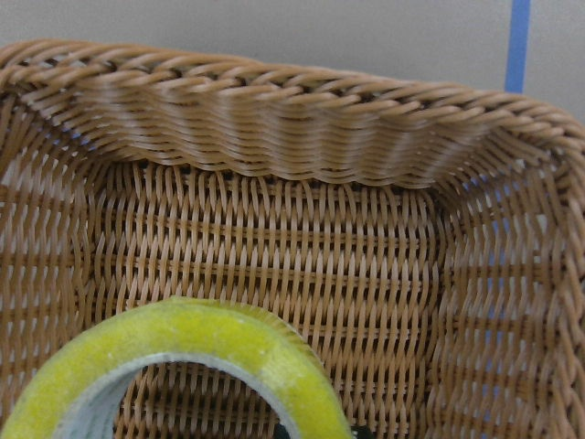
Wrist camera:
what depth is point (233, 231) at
around 8.4 inches
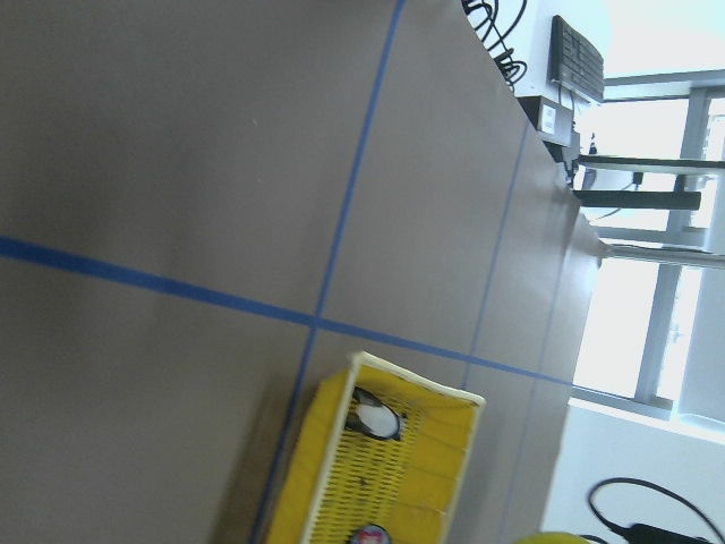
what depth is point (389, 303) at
around 24.9 inches
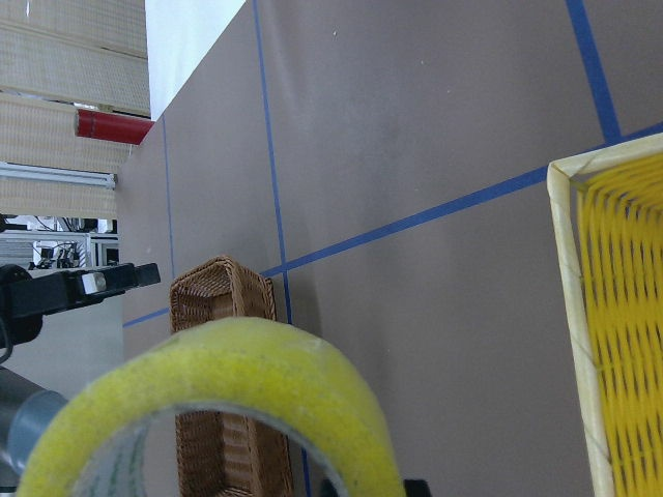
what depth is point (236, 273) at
around 22.5 inches
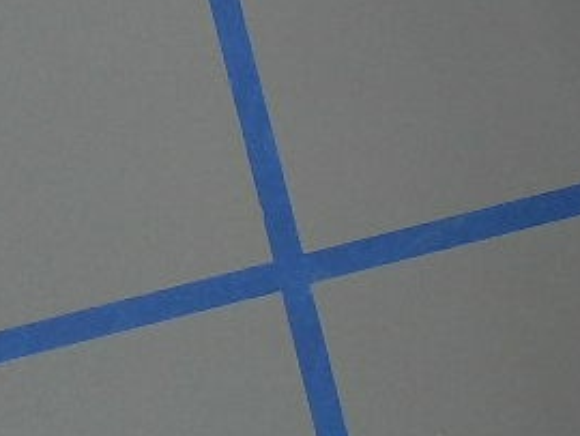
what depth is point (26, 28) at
around 13.7 inches
